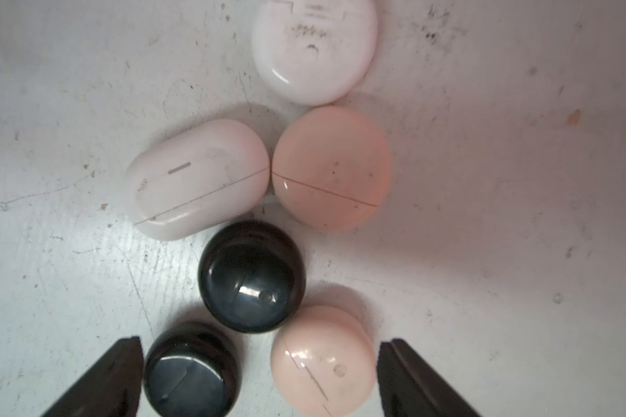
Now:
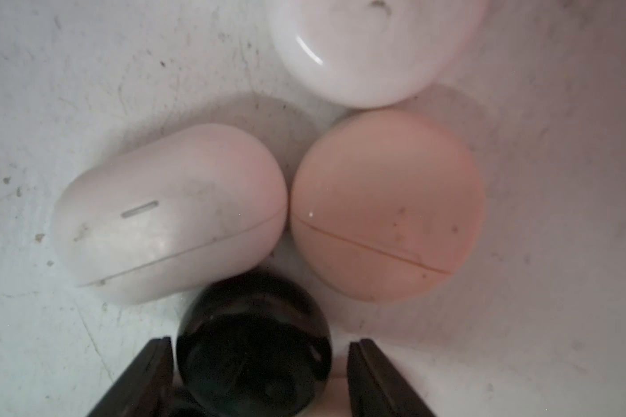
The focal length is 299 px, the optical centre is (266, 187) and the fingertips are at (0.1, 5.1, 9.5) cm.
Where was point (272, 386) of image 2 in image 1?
[264, 294]
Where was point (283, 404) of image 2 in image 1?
[273, 309]
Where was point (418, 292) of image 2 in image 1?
[355, 221]
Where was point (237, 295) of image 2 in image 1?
[238, 232]
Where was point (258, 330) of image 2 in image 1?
[253, 252]
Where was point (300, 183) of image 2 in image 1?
[277, 154]
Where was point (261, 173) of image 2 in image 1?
[252, 145]
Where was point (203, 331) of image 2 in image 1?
[215, 257]
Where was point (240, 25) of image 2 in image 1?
[239, 62]
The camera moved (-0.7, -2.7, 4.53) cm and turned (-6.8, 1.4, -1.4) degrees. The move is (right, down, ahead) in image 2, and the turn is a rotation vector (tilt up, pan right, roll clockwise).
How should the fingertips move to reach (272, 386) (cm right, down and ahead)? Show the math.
Match in image 1: (264, 294)
Lens distortion: small
With the camera's turn undone = (264, 294) rotated by (6.8, -1.4, 1.4) degrees = (255, 255)
Parallax in y = 255 - 386 = -131 px
Pixels from centre = 255 - 187 = 68 px
Depth = (focal length * move down - pixels from centre * move ahead) / parallax = (299 * (-2.7) - 68 * 4.53) / (-131) = (-807.3 - 308.04) / (-131) = -1115.34 / (-131) = 8.5 cm
Right of the camera ≈ 0.2 cm
Down from the camera ≈ 5.3 cm
From the fingertips = (right, down, depth) - fingertips = (0.2, 5.3, 8.5) - (0.1, 5.1, 9.5) = (0.1, 0.2, -1.0) cm
Between the fingers? yes
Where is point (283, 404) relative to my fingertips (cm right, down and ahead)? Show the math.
Match in image 1: (273, 309)
Lens distortion: small
With the camera's turn undone = (273, 309) rotated by (6.8, -1.4, 1.4) degrees = (263, 269)
Parallax in y = 269 - 404 = -135 px
Pixels from centre = 269 - 187 = 82 px
Depth = (focal length * move down - pixels from centre * move ahead) / parallax = (299 * (-2.7) - 82 * 4.53) / (-135) = (-807.3 - 371.46) / (-135) = -1178.76 / (-135) = 8.7 cm
Right of the camera ≈ 0.5 cm
Down from the camera ≈ 5.9 cm
From the fingertips = (right, down, depth) - fingertips = (0.5, 5.9, 8.7) - (0.1, 5.1, 9.5) = (0.4, 0.8, -0.8) cm
Between the fingers? yes
